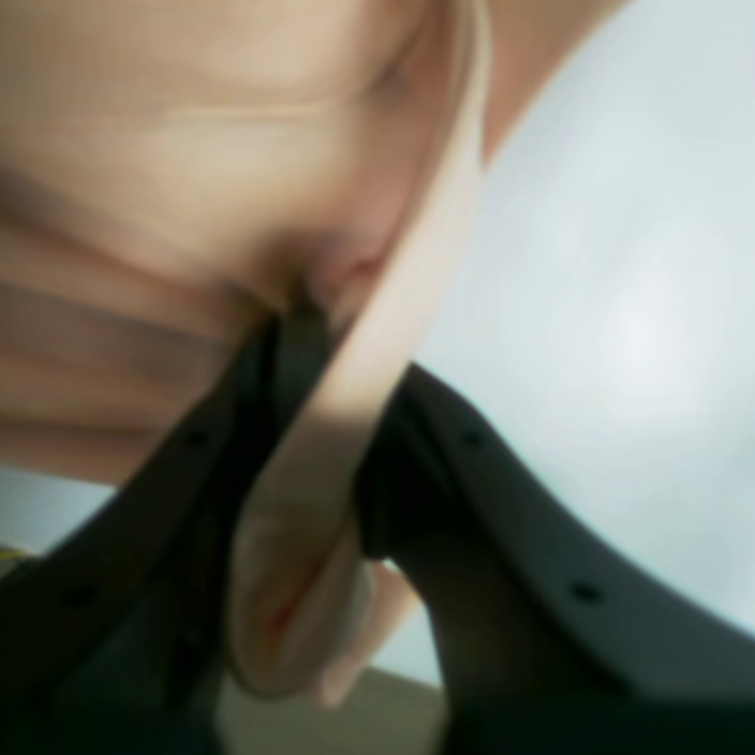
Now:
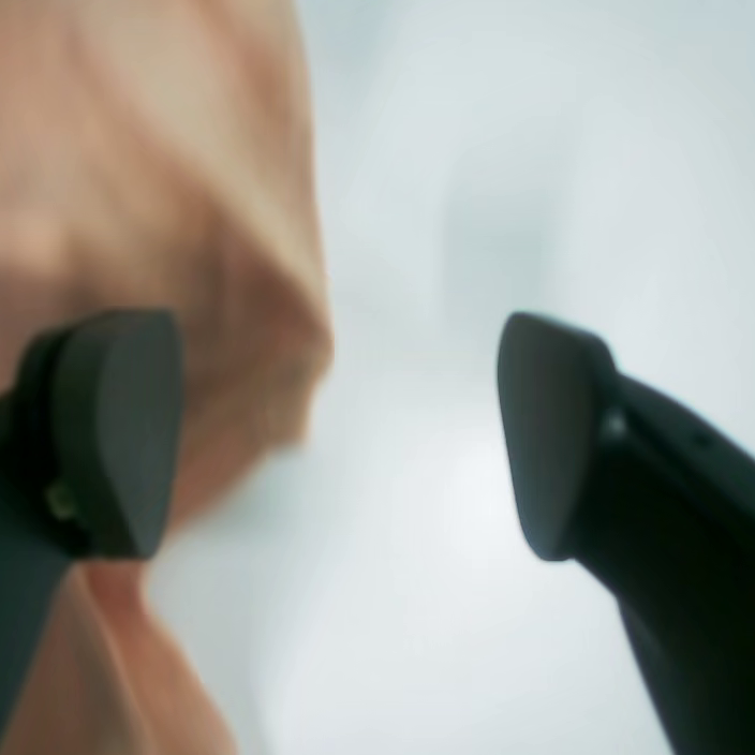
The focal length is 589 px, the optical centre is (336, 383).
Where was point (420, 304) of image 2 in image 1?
out of view
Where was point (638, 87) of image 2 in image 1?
out of view
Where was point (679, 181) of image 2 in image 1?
out of view
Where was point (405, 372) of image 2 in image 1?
out of view
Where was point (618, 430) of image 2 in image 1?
on the gripper
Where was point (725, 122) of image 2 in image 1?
out of view
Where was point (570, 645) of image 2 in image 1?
out of view
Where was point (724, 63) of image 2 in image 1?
out of view
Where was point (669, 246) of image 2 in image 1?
out of view
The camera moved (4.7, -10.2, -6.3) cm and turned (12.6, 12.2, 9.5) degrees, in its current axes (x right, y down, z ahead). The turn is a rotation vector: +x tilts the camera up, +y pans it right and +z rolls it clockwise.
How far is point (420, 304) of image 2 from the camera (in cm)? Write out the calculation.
Match in image 1: out of view, so can't triangulate
Estimated depth ≈ 20.4 cm
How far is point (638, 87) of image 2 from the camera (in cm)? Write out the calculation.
Match in image 1: out of view, so can't triangulate
Estimated depth ≈ 21.9 cm
